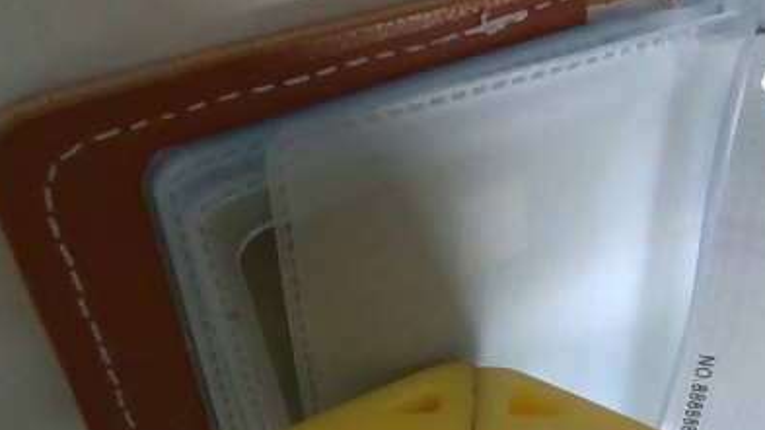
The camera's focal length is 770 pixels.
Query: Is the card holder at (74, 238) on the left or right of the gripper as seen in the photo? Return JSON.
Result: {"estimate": "left"}
